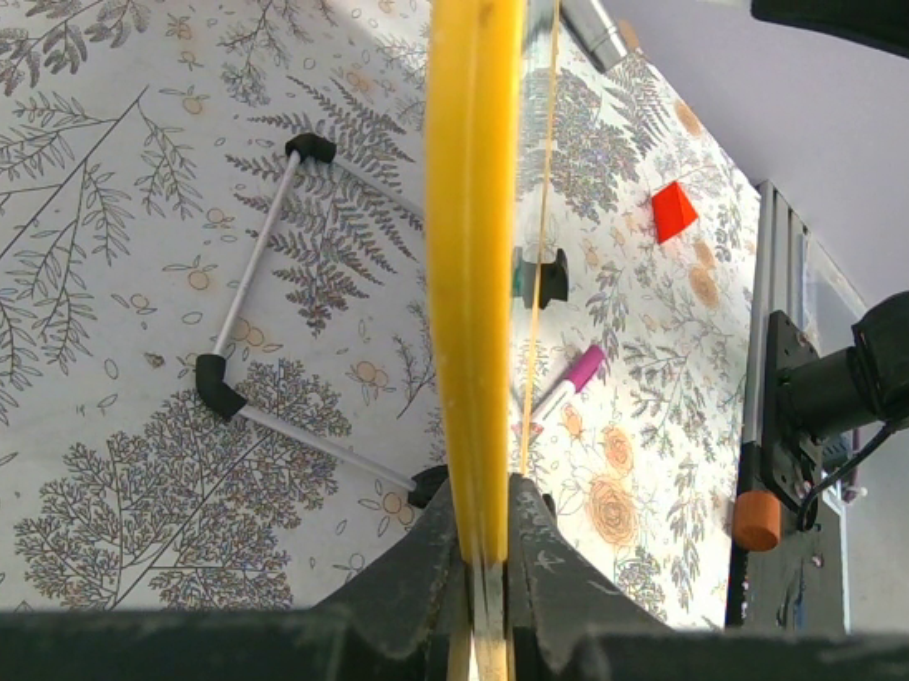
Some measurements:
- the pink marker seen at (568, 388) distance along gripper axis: 18.5 cm
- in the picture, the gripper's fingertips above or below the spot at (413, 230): below
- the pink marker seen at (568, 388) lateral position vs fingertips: right 4.3 cm
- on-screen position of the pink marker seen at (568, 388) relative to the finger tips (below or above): above
